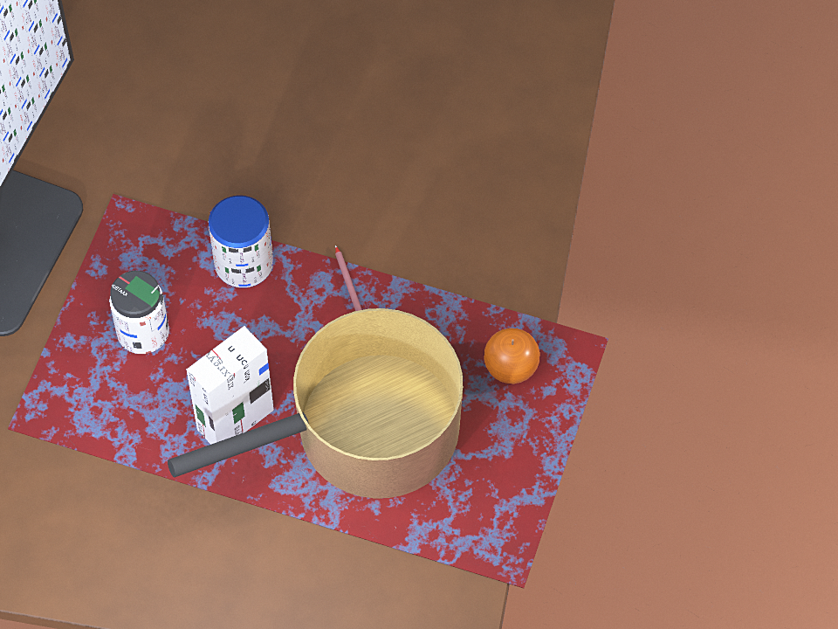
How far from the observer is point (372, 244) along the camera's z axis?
3.369 meters

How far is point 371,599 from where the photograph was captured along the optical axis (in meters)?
3.144

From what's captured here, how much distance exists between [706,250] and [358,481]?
115.4cm

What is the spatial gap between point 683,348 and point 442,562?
3.319 ft

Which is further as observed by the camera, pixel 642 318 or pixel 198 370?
pixel 642 318

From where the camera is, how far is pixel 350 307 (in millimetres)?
3325

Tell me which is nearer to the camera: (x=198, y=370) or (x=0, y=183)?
(x=198, y=370)

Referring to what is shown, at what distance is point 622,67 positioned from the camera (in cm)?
431.0

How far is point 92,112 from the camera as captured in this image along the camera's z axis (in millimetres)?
3462

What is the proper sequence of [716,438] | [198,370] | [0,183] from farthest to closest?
[716,438], [0,183], [198,370]

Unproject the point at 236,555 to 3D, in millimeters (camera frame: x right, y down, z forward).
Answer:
(-216, 286, 3171)

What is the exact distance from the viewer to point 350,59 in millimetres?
3499

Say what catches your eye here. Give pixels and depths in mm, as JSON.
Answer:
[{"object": "pot", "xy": [365, 406], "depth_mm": 3256}, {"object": "box", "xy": [230, 387], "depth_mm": 3120}]

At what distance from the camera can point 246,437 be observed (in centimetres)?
310.0

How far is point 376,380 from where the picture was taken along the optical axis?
3273 mm

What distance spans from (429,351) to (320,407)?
0.151m

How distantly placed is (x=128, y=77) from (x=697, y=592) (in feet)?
3.716

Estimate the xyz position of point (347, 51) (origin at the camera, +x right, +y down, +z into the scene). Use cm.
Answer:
(-9.3, -34.5, 350.5)
